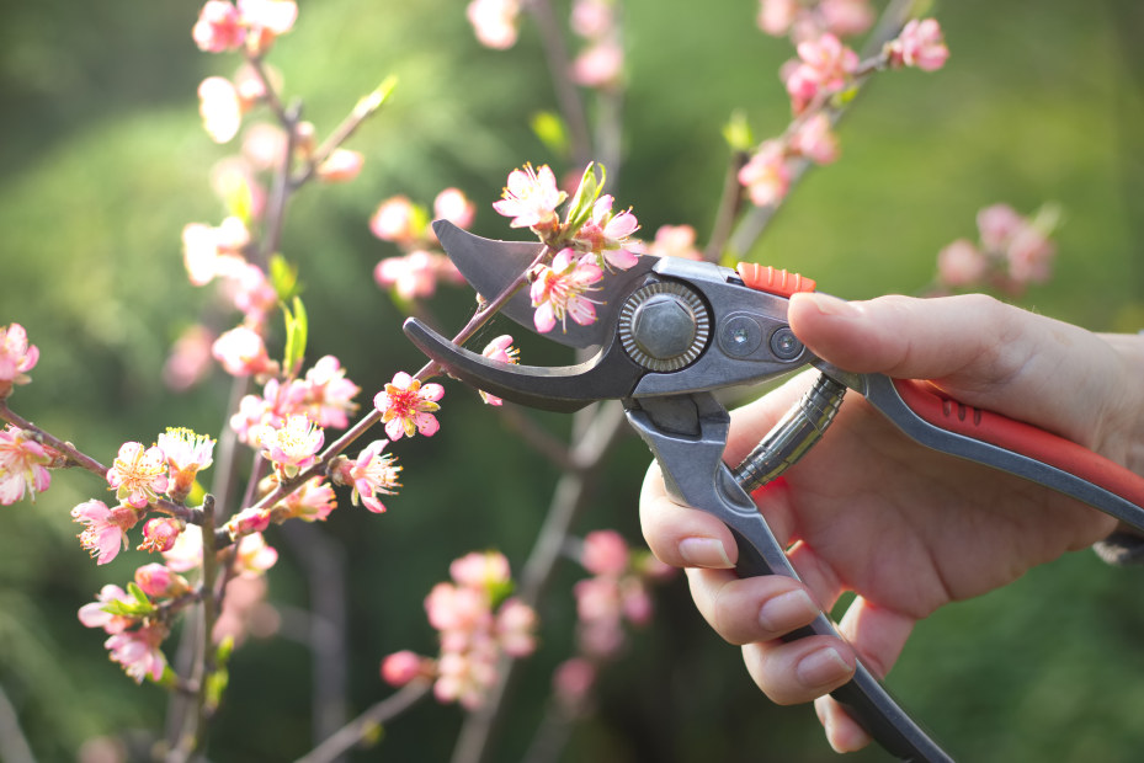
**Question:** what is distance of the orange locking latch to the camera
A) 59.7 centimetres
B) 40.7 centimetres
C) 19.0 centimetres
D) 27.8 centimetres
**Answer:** D) 27.8 centimetres

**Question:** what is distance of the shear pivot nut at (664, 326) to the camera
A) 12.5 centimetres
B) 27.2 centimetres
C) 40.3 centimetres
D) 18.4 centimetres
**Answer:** B) 27.2 centimetres

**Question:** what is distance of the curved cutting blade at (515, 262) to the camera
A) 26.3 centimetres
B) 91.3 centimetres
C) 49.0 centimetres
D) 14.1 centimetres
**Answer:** A) 26.3 centimetres

